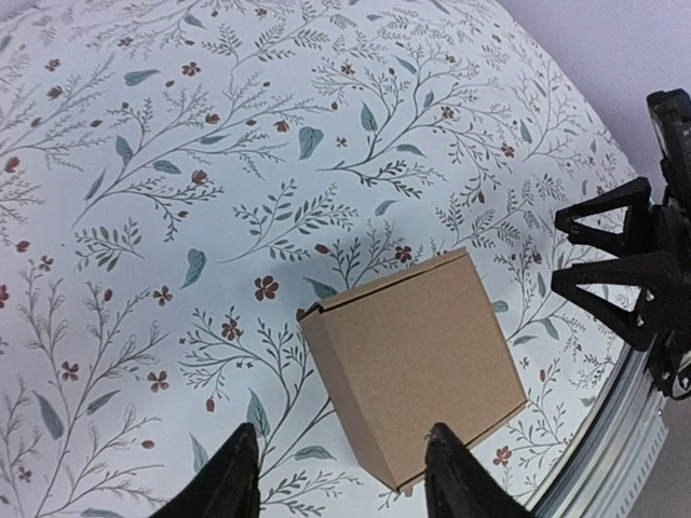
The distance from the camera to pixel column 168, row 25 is 11.1 in.
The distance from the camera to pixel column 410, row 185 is 11.6 in.
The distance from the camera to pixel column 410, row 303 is 7.7 in.
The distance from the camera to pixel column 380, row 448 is 6.6 in.
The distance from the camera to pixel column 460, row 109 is 13.5 in.
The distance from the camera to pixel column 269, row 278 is 9.5 in.
